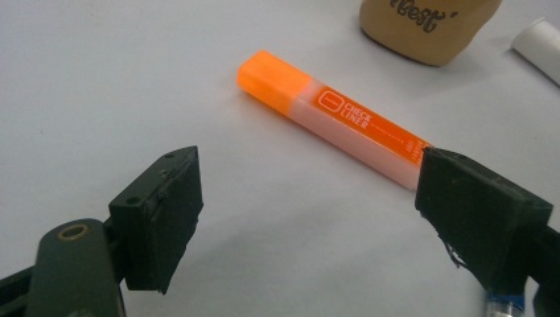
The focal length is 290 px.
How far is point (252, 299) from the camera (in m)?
0.109
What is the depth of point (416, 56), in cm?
19.8
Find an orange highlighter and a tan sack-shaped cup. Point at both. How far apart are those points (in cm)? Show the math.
Orange highlighter: pixel (371, 139), depth ≈ 14.1 cm
Tan sack-shaped cup: pixel (427, 29), depth ≈ 18.2 cm
Difference in the image plane ≈ 8.8 cm
Depth difference = 18.2 − 14.1 = 4.1 cm
Straight-line distance = √(difference in the image plane² + depth difference²) = √(8.8² + 4.1²) = 9.7 cm
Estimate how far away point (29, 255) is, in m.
0.107
